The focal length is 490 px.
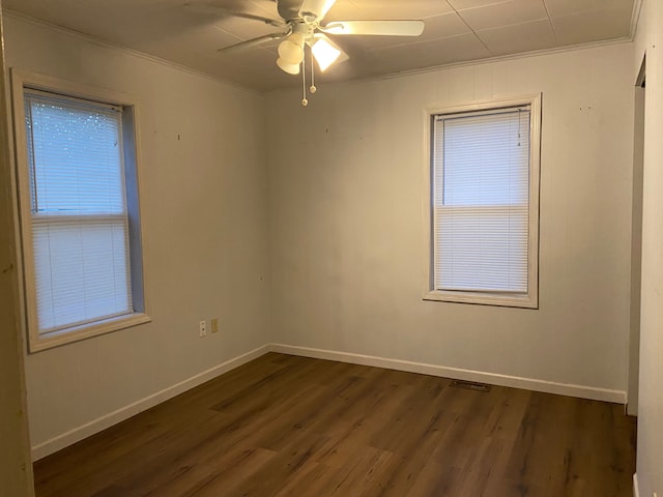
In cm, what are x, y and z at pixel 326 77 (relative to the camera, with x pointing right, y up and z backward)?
(-4, 140, -401)

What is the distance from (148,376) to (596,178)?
3.38 metres

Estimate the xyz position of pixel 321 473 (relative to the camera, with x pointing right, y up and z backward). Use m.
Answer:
(-0.05, -1.19, -2.59)

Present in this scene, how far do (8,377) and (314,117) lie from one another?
405 centimetres

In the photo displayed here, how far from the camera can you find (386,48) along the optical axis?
10.9ft

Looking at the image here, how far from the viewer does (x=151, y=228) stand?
342 centimetres

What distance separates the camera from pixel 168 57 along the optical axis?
3432mm

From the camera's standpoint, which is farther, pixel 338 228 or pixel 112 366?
pixel 338 228

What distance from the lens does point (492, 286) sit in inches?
149

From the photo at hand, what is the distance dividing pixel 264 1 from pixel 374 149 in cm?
175

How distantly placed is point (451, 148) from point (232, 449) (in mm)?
2676

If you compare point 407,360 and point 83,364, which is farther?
point 407,360

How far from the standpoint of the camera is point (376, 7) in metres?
2.67

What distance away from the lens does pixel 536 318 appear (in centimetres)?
358

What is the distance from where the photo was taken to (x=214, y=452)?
283 cm

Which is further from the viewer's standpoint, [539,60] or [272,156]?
[272,156]

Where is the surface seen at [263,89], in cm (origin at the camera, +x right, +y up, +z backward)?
(-61, 142, -439)

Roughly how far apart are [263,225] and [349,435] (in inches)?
87.1

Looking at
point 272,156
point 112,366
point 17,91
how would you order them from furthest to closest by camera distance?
point 272,156 > point 112,366 > point 17,91

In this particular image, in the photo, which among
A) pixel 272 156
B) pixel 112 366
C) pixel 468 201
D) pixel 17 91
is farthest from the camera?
pixel 272 156

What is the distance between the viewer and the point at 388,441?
292cm

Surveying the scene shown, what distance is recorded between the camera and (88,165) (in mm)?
3074

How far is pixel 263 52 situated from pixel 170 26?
0.70 metres
